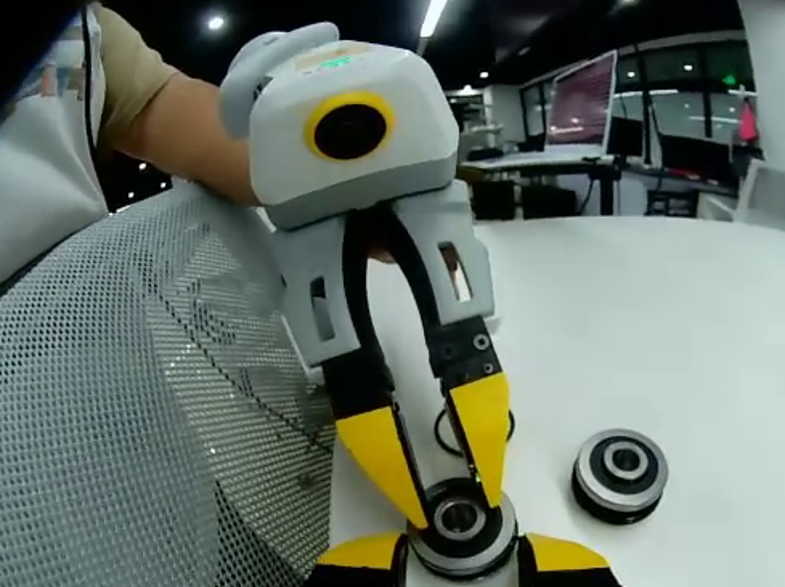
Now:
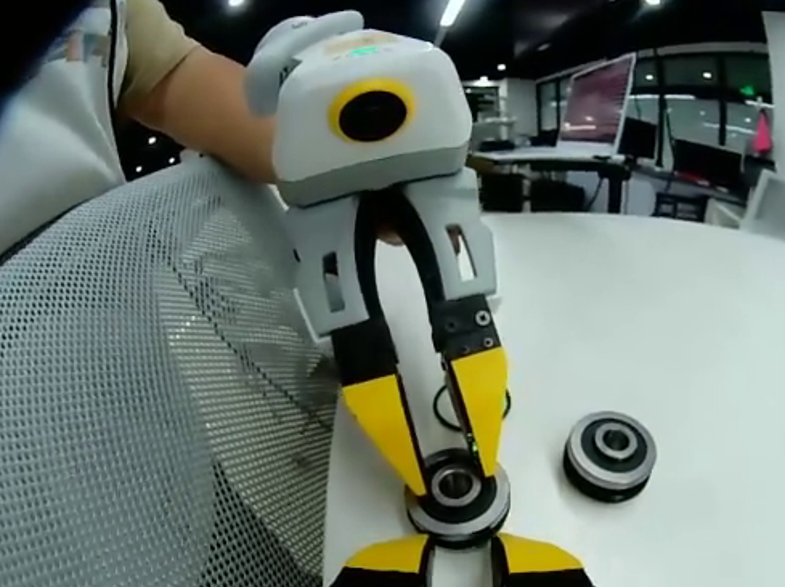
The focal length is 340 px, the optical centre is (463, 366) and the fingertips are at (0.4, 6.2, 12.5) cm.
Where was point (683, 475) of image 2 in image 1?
[695, 488]
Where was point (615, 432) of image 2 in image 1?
[625, 451]
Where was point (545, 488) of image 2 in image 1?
[554, 511]
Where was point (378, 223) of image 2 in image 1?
[368, 242]
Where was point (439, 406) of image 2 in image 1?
[440, 431]
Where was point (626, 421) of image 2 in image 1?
[636, 438]
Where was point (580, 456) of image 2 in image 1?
[589, 478]
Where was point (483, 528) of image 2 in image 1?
[489, 561]
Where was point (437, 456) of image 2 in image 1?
[438, 487]
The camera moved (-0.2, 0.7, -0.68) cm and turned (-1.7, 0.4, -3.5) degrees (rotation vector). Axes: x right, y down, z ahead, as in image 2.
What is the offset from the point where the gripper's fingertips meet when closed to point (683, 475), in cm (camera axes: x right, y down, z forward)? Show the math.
Match in image 1: (695, 488)
Lens distortion: too large to triangulate
Depth ≈ 13.8 cm
Right of the camera ≈ 11.0 cm
Down from the camera ≈ 5.5 cm
Offset = (right, down, depth) − fingertips = (11.0, 5.5, 13.8) − (0.4, 6.2, 12.5) = (10.6, -0.7, 1.3) cm
Between the fingers? no
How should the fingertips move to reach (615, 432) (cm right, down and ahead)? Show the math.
Match in image 1: (625, 451)
Lens distortion: too large to triangulate
Depth ≈ 14.1 cm
Right of the camera ≈ 6.9 cm
Down from the camera ≈ 3.0 cm
Offset = (right, down, depth) − fingertips = (6.9, 3.0, 14.1) − (0.4, 6.2, 12.5) = (6.5, -3.2, 1.6) cm
Between the fingers? no
